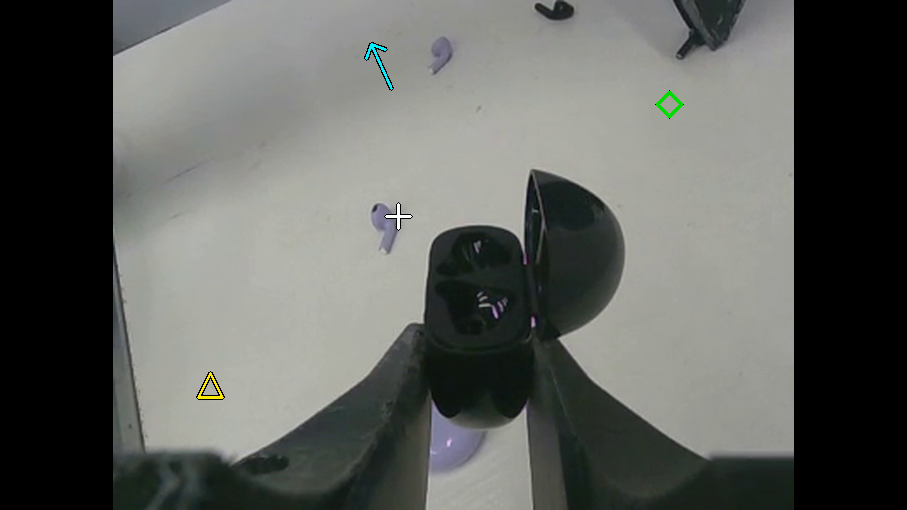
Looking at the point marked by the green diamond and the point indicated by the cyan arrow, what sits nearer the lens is the point marked by the green diamond.
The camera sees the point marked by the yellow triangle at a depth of 0.388 m.
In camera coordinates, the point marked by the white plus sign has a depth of 0.427 m.
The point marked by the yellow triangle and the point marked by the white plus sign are 0.151 m apart.
